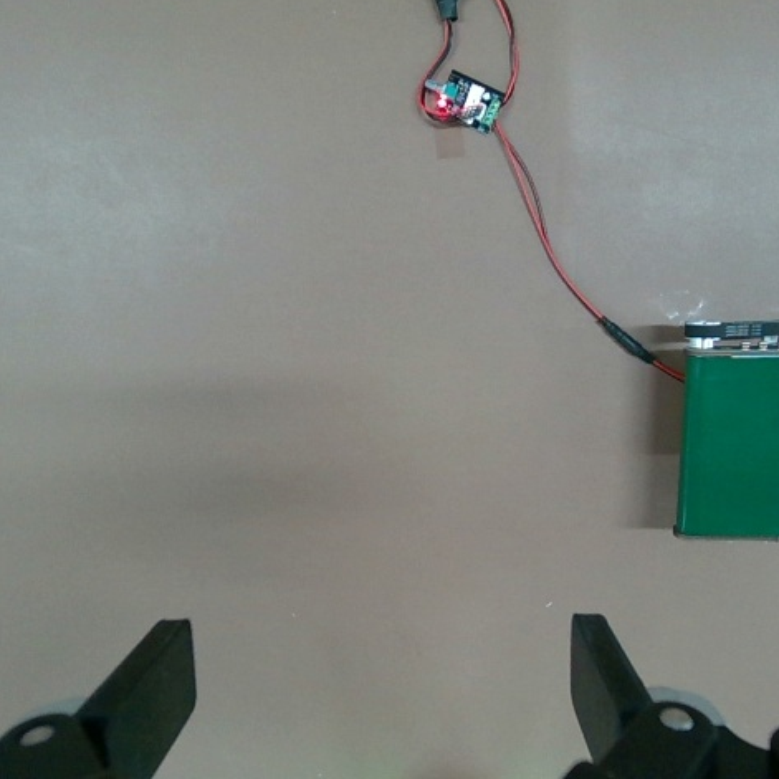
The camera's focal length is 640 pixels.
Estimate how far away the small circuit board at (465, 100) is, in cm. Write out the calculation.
Real span ≈ 6.3 cm
Endpoints: (427, 83), (497, 114)
Span in pixels = √((497 − 427)² + (114 − 83)²) = 77 px
Depth = focal length × real span / span in pixels = 640 × 6.3 / 77 = 52.4 cm
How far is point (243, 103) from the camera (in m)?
0.55
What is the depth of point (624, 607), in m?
0.61
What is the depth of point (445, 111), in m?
0.53
